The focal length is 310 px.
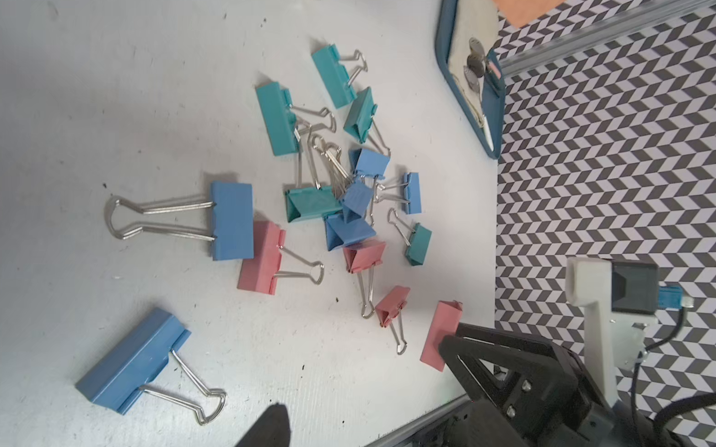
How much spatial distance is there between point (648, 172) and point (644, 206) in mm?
66

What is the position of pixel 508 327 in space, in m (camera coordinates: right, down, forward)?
(0.374, 0.242, 0.757)

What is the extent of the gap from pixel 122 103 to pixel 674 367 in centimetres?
87.6

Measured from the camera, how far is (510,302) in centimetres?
76.1

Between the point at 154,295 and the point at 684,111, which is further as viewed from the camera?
the point at 684,111

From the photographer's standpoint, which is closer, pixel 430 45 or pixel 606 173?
pixel 430 45

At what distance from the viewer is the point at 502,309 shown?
30.44 inches

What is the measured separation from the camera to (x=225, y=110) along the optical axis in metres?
0.233

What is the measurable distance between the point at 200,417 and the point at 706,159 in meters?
0.867

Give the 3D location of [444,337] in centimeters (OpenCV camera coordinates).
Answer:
(6.5, 8.1, 23.0)

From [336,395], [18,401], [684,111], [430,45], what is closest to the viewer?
[18,401]

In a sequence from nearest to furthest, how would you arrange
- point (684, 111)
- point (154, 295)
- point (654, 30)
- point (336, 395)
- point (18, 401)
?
point (18, 401)
point (154, 295)
point (336, 395)
point (684, 111)
point (654, 30)

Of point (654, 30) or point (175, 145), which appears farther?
point (654, 30)

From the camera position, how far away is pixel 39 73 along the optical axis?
0.159 m

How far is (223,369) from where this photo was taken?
0.220m

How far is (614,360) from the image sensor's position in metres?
0.190

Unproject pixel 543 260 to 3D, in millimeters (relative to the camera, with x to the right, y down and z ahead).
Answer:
(438, 83, 722)

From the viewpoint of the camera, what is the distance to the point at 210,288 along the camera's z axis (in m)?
0.216

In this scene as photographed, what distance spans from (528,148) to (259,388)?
790 millimetres

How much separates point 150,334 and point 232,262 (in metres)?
0.067

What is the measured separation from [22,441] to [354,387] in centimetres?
24.8

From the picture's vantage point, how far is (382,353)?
36.6 cm

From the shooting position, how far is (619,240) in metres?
0.639
